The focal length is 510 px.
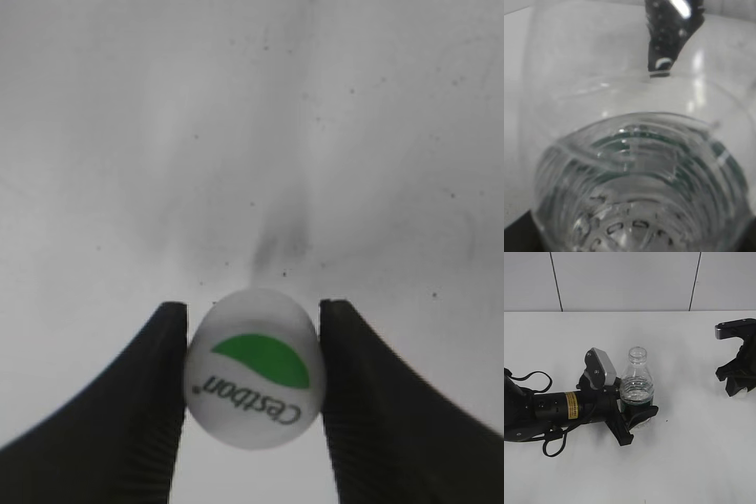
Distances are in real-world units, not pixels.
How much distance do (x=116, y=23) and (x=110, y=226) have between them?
0.046 metres

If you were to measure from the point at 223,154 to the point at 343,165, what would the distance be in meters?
0.028

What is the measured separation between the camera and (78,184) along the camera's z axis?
124 millimetres

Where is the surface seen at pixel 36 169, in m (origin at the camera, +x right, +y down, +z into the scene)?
(-0.051, -0.020, 0.123)

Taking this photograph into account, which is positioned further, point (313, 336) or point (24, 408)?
point (24, 408)

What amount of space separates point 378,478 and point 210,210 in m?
0.071

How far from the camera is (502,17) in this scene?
0.357 feet

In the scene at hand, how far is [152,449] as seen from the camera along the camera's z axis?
87mm

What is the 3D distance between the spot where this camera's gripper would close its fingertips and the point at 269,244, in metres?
0.024

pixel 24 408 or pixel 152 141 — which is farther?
pixel 24 408

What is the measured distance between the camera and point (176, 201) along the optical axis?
0.124 meters

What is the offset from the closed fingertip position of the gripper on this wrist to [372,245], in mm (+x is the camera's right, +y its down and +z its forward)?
(29, -22, 4)

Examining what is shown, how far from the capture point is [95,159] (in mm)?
122

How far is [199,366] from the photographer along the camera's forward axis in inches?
4.08

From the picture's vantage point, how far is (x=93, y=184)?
0.406ft

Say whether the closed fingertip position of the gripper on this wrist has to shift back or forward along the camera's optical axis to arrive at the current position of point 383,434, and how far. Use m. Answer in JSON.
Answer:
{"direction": "back", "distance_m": 0.051}

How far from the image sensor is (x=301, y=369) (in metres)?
0.102

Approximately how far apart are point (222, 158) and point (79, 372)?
0.070m

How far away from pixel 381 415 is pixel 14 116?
102 millimetres

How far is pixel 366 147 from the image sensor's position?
0.389 ft

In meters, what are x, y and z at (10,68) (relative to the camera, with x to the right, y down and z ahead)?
(-0.054, -0.041, 0.116)

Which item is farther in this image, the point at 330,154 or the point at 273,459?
the point at 273,459

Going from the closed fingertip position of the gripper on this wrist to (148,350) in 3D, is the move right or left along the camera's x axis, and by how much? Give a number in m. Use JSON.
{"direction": "left", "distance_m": 0.020}

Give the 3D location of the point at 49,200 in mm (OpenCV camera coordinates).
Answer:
(-49, -13, 125)

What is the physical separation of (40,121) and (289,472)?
0.371ft
